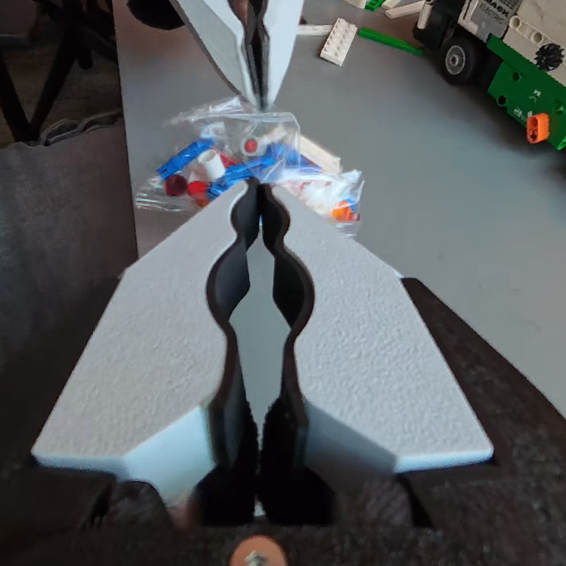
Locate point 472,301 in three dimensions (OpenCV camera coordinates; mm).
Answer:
(84, 7, 220)

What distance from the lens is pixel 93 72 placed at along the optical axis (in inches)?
52.51

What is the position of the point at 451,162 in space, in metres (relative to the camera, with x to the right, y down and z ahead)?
(0.094, -0.070, 0.269)

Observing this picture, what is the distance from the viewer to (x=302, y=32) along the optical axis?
0.325 m

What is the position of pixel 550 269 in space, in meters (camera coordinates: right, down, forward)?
(0.128, -0.008, 0.236)

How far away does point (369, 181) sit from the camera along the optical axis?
0.254 meters

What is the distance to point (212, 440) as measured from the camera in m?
0.073

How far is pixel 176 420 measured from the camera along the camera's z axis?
0.230 ft

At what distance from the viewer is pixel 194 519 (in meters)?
0.158

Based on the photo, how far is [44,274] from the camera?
367 millimetres

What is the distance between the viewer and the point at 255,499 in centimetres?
16.6

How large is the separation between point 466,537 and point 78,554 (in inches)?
1.71

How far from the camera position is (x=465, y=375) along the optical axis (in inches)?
3.08
